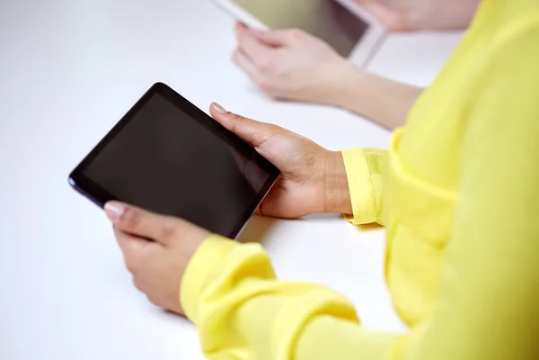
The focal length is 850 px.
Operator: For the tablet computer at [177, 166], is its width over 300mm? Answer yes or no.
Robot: No
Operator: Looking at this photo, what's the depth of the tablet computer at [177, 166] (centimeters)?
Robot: About 83.3cm
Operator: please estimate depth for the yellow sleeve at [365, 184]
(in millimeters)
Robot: About 882mm
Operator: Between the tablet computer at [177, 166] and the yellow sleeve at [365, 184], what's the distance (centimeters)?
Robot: About 19.8cm
